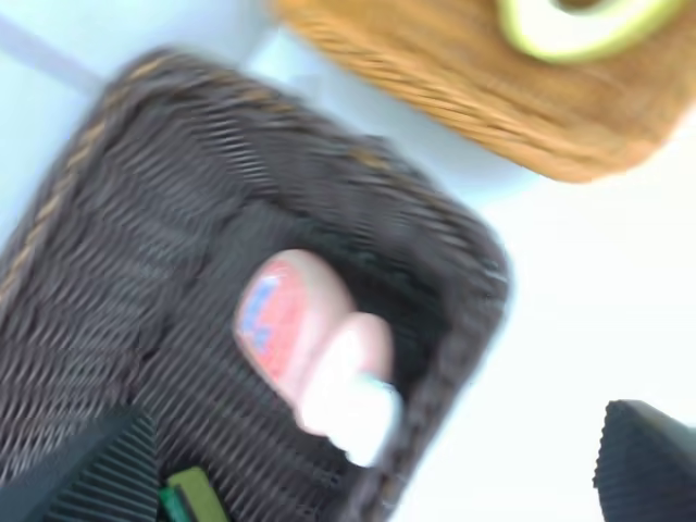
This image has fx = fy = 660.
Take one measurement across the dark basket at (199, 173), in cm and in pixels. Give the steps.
Real size ~ 19.3 cm
Edge pixels: (20, 228), (436, 430)
Size in the image = sqrt((436 - 20)**2 + (430 - 228)**2) = 462 px
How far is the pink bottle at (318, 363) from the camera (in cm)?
28.3
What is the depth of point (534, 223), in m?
0.332
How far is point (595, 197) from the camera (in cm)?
32.4
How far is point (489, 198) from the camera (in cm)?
33.8
